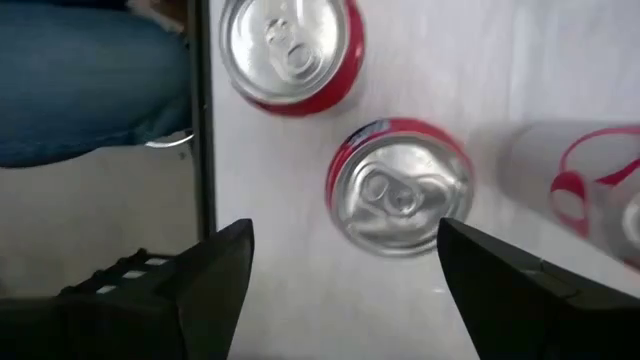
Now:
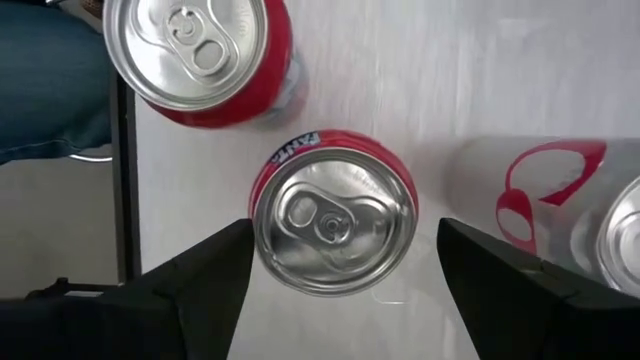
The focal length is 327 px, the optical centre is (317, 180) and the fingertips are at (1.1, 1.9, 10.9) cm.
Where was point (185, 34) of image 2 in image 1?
[280, 40]
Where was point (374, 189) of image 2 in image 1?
[436, 169]
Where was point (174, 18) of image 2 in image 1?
[271, 27]
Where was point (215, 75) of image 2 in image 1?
[303, 74]
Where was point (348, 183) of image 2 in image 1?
[414, 164]
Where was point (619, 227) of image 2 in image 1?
out of view
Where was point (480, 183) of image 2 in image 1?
[534, 166]
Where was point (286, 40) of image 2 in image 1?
[359, 42]
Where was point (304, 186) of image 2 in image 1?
[376, 166]
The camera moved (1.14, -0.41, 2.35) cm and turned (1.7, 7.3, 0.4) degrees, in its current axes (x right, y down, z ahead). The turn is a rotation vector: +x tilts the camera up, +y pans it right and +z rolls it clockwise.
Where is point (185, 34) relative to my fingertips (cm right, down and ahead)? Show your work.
Match in image 1: (280, 40)
Lens distortion: small
Corrected for the turn = (280, 40) rotated by (-1.7, -7.3, -0.4) degrees = (237, 49)
Parallax in x = 237 - 185 = 52 px
Pixels from centre = 237 - 317 = -80 px
Depth = (focal length · move right - pixels from centre · move ahead) / parallax = (327 · 1.14 - (-80) · 2.35) / 52 = (372.78 - (-188)) / 52 = 560.78 / 52 = 10.8 cm
Right of the camera = (x - centre x) · depth / focal length = (185 - 317) · 10.8 / 327 = -4.4 cm
Down from the camera = (y - centre y) · depth / focal length = (34 - 180) · 10.8 / 327 = -4.8 cm
Offset = (right, down, depth) - fingertips = (-4.4, -4.8, 10.8) - (1.1, 1.9, 10.9) = (-5.5, -6.7, -0.1) cm
Would closing now pinch that exact spot? no
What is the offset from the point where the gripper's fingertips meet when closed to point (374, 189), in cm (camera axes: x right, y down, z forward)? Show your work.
Match in image 1: (436, 169)
Lens distortion: small, but the shift is too small to rely on once the turn is undone
Depth by eye ≈ 10.7 cm
Right of the camera = (x - centre x) · depth / focal length = (374 - 317) · 10.7 / 327 = 1.9 cm
Down from the camera = (y - centre y) · depth / focal length = (189 - 180) · 10.7 / 327 = 0.3 cm
Offset = (right, down, depth) - fingertips = (1.9, 0.3, 10.7) - (1.1, 1.9, 10.9) = (0.8, -1.6, -0.2) cm
Would closing now pinch that exact spot? maybe
